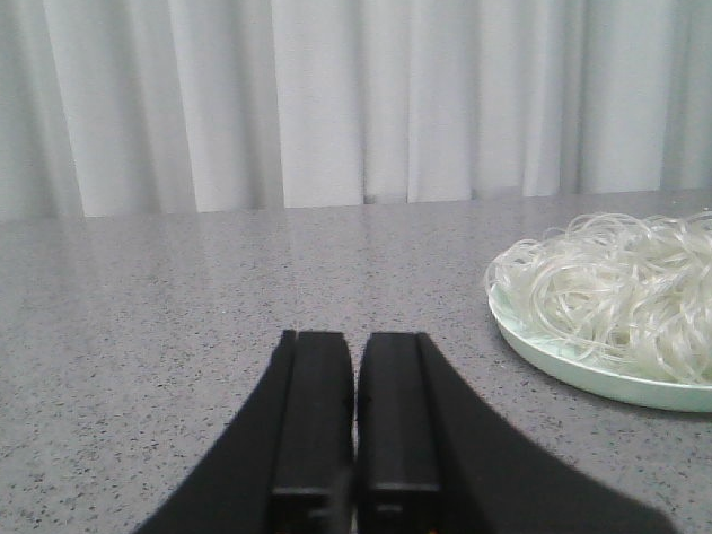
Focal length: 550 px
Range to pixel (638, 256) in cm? From the lens, pixel (638, 256) is about 32.0 cm away.
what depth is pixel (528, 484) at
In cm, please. From where the picture was taken, pixel (528, 484) is about 6.7 cm away.
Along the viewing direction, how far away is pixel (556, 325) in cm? Along the camera's viewing axis, pixel (556, 325) is 32.8 cm out.
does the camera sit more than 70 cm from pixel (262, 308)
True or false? False
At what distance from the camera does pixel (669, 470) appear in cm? In this image, the depth of pixel (669, 470) is roughly 23.7 cm.
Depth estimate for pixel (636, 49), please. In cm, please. Relative to the camera, pixel (636, 49) sits at a depth of 64.3 cm.
